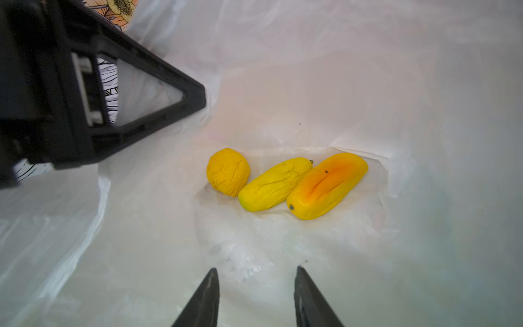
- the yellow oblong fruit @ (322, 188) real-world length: 12 centimeters
